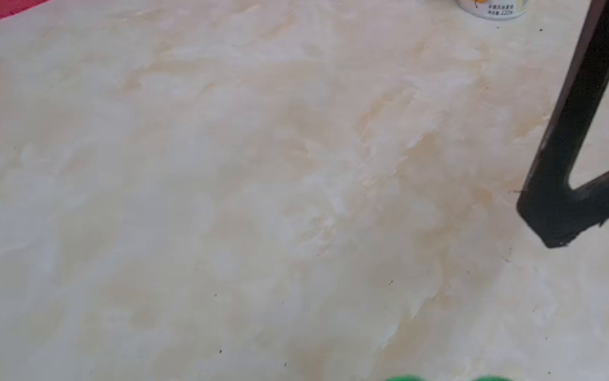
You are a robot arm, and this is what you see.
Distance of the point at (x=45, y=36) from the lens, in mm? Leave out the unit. 507
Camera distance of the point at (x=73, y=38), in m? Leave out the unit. 0.501
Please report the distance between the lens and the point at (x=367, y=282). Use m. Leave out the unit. 0.280
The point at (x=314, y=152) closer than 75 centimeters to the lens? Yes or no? yes
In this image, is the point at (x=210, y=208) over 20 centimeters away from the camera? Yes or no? yes
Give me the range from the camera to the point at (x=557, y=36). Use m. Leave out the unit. 0.437
